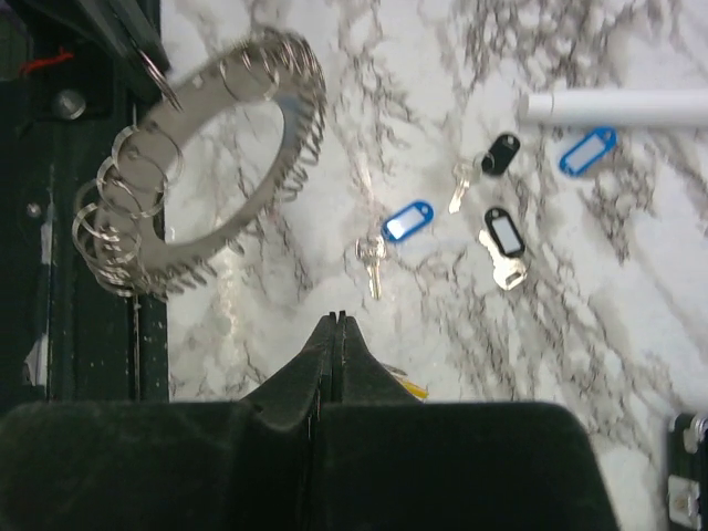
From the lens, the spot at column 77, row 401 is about 0.328 meters away.
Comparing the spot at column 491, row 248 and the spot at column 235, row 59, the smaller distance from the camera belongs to the spot at column 235, row 59.
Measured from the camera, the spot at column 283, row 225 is 0.365 meters away.
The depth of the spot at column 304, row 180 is 0.374 meters.
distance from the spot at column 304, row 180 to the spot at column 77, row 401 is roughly 0.248 meters
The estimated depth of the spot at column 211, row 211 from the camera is 0.368 meters.
